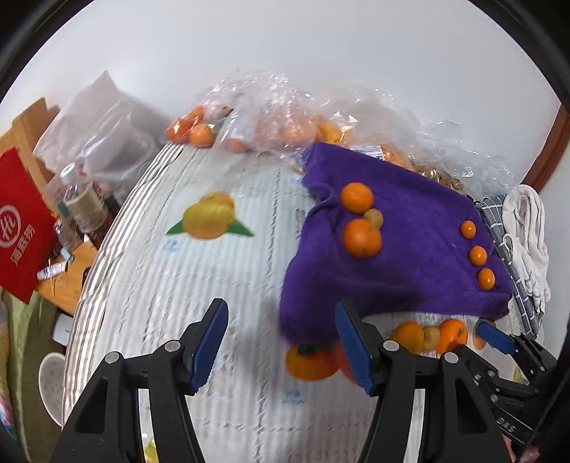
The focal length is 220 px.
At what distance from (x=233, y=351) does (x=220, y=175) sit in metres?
0.20

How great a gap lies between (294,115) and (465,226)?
32.7 centimetres

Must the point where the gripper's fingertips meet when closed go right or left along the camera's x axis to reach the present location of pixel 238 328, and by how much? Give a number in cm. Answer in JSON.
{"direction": "left", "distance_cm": 3.3}

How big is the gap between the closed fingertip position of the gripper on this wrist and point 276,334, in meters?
0.05

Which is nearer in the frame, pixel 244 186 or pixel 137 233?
pixel 137 233

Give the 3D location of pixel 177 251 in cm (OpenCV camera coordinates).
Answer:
(-9.7, 0.4, 18.9)

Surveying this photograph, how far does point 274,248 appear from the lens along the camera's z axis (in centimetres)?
20.9

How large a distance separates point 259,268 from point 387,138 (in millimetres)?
306

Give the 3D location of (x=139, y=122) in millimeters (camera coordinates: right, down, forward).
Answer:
(-322, -283, 358)

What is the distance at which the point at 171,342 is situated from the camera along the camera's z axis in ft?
0.24

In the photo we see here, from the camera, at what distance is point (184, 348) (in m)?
0.07

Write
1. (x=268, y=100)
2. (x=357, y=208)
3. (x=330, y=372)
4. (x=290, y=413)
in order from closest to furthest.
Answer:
(x=290, y=413), (x=330, y=372), (x=357, y=208), (x=268, y=100)

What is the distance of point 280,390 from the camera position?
14.0 centimetres

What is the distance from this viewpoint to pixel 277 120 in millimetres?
266

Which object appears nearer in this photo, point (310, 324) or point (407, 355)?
point (407, 355)

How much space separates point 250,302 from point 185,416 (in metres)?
0.13

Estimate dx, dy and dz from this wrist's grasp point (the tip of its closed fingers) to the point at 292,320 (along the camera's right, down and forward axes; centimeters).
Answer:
(0.8, 2.1, 2.9)

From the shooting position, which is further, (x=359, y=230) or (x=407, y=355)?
(x=359, y=230)

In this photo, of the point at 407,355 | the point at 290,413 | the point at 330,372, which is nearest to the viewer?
the point at 407,355

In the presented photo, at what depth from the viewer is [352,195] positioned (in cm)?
23.1

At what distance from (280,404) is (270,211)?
7.29 inches

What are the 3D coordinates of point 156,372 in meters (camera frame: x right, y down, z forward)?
(-0.043, 0.043, 0.057)

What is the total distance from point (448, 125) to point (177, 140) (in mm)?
457

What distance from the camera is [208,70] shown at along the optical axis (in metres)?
0.28

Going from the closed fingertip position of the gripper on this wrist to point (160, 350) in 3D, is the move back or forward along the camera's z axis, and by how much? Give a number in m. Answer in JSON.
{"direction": "back", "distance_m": 0.063}

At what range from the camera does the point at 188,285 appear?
17.4 cm

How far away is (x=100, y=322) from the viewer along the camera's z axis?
0.14 metres
